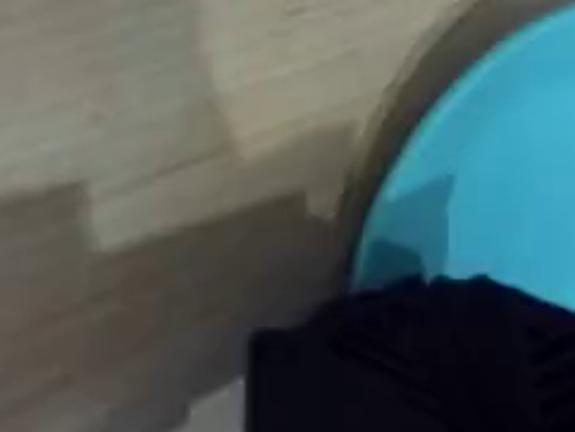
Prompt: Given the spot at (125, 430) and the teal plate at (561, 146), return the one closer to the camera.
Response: The spot at (125, 430).

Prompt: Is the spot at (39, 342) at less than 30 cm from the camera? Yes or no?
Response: Yes.

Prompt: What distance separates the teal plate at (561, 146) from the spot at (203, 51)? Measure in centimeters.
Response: 10.5 cm.

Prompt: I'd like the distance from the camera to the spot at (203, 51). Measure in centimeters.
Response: 14.6 cm.

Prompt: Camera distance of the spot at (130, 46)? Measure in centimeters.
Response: 13.5 cm.

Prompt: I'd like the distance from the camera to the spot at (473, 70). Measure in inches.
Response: 7.5 in.

